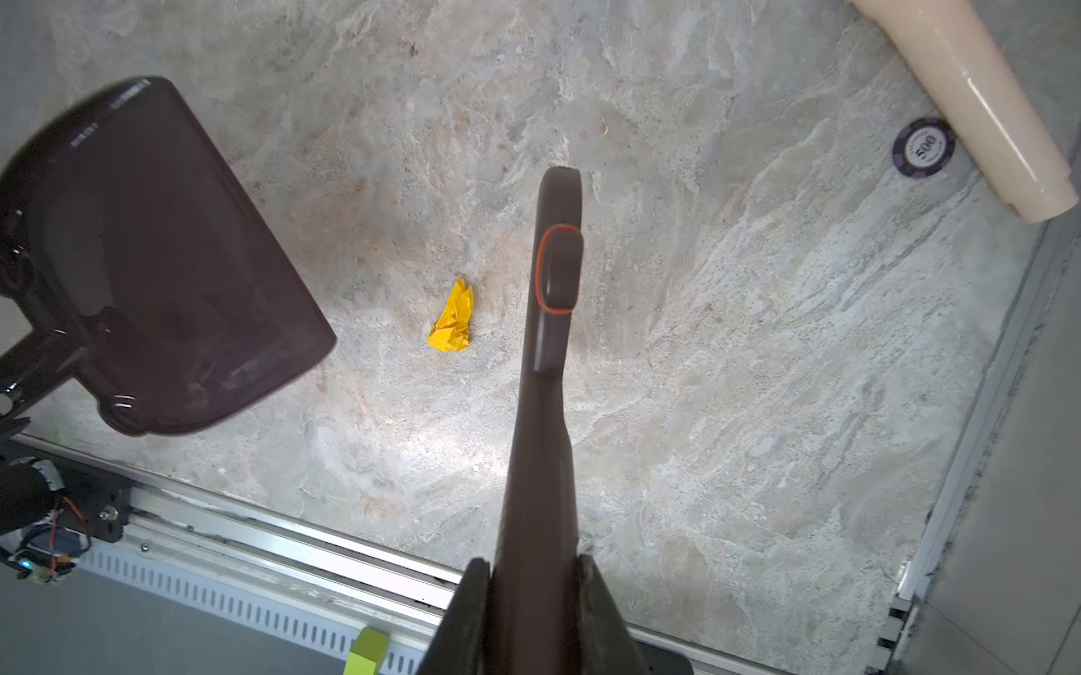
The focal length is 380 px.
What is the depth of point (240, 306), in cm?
22.8
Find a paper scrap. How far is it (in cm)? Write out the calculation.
Location: (452, 318)
Opposite edges: (443, 351), (473, 292)
Size in the image = √((473 − 443)² + (351 − 292)²) = 66 px
Physical size ≈ 5.7 cm
Distance = focal length × physical size / size in the image = 380 × 5.7 / 66 = 32.8 cm
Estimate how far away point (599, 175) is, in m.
0.321
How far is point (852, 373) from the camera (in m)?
0.314
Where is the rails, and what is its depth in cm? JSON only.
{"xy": [263, 535], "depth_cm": 40.3}
